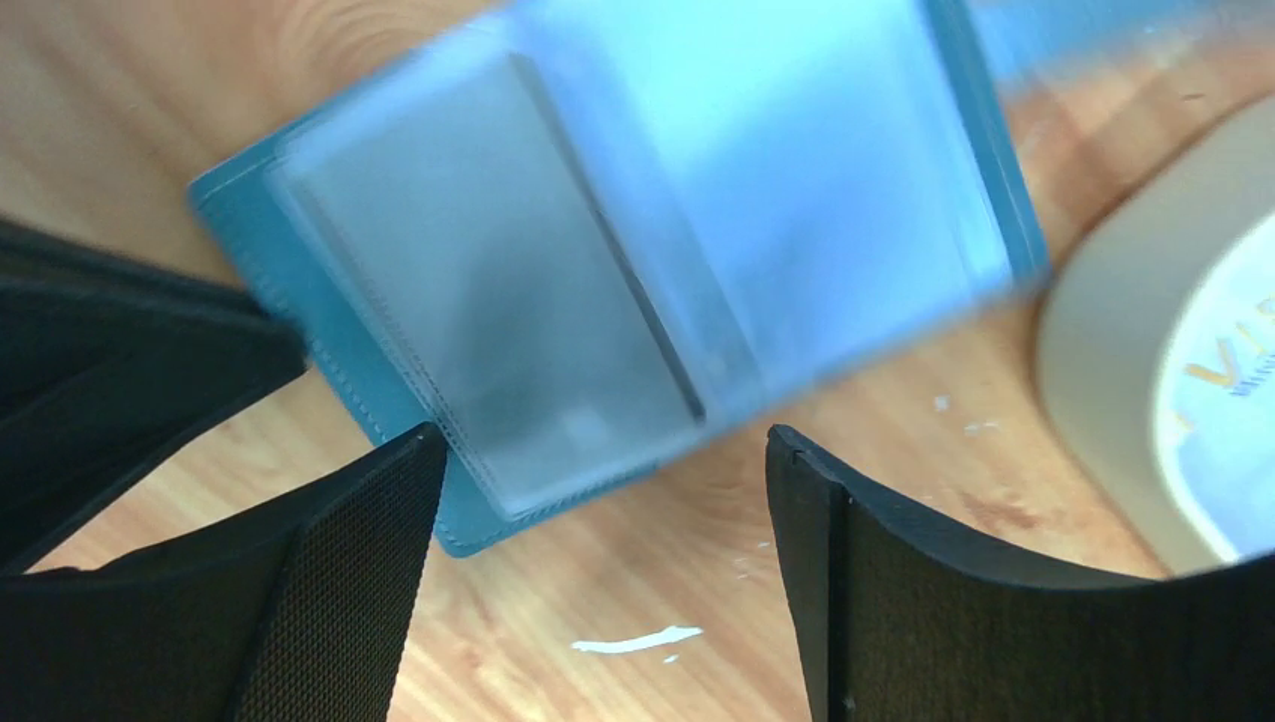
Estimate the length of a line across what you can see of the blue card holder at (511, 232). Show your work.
Real size ≈ 16.0 cm
Edge pixels: (319, 366), (976, 41)
Apparent size = √((976 − 319)² + (366 − 41)²) = 733 px
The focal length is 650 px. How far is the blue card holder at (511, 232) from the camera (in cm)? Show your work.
Depth = focal length × real size / apparent size = 650 × 16.0 / 733 = 14.2 cm
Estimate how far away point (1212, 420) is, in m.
0.157
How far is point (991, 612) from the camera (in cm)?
5.7
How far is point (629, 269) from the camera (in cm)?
14.2
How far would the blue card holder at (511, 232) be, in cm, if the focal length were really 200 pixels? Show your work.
Depth = focal length × real size / apparent size = 200 × 16.0 / 733 = 4.4 cm
